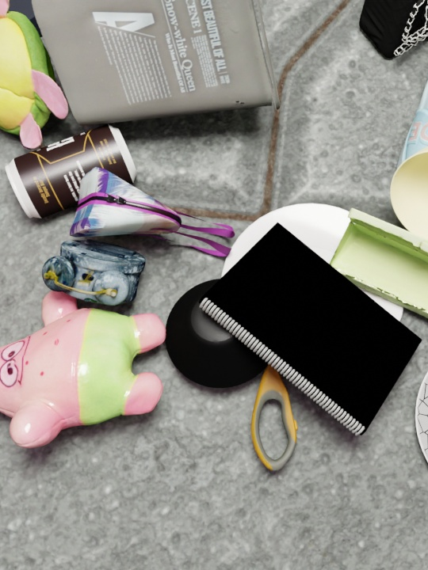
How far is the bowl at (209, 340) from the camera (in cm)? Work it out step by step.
Endpoints: (188, 290), (242, 384)
Physical size: about 11.4 cm
Apparent size = sqrt((242 - 188)^2 + (384 - 290)^2) = 108 px
Focal length: about 730 px
Distance from the camera = focal length * physical size / apparent size = 730 * 11.4 / 108 = 77.1 cm
